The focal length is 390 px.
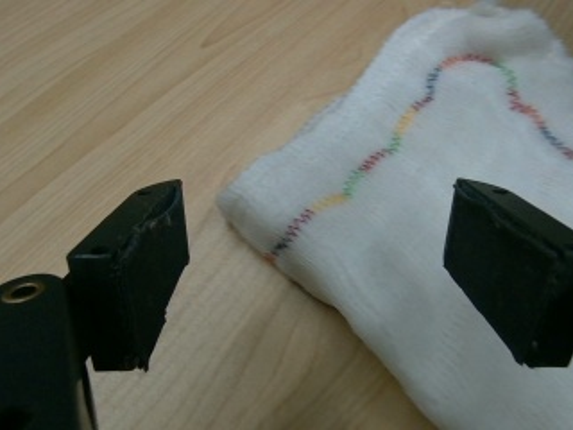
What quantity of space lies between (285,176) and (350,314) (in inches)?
1.96

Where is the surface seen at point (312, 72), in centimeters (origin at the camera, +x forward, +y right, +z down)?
(18.1, 1.2, -6.6)

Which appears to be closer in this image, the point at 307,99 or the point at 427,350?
the point at 427,350

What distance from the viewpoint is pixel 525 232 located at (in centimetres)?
7.2

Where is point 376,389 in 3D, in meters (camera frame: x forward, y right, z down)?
(0.121, 0.028, 0.055)

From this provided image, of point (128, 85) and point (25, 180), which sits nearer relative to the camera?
point (25, 180)

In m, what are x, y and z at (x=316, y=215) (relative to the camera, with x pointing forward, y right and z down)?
(0.131, 0.010, 0.000)

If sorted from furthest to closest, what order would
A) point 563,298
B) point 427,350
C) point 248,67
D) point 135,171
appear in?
point 248,67
point 135,171
point 427,350
point 563,298

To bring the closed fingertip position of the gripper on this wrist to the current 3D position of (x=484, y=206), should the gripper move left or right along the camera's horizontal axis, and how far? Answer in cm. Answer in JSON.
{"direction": "right", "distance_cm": 3.5}

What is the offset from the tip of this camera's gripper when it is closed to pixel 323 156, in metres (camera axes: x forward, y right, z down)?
(0.030, 0.007, -0.016)

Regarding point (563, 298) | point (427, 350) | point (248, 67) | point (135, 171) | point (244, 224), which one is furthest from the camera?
point (248, 67)

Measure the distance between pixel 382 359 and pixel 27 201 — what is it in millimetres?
152

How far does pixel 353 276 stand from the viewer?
0.124 m

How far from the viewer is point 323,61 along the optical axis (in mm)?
184

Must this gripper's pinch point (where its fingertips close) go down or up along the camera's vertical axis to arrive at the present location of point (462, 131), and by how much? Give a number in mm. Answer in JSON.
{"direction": "up", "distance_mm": 27}

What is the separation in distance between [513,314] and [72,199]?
15.9cm

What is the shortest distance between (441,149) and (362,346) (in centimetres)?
7.7

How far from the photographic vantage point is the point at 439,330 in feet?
0.384

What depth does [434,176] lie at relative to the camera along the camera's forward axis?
139 millimetres

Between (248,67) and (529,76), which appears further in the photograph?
(248,67)

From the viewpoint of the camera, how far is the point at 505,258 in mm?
75

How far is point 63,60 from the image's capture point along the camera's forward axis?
197 mm

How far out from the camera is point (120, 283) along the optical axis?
69 millimetres

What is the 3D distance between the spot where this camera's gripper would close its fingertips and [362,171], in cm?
4.0

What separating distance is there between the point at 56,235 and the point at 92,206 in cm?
1.7

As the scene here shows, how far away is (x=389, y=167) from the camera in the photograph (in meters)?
0.141

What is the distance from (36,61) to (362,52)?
0.164 meters
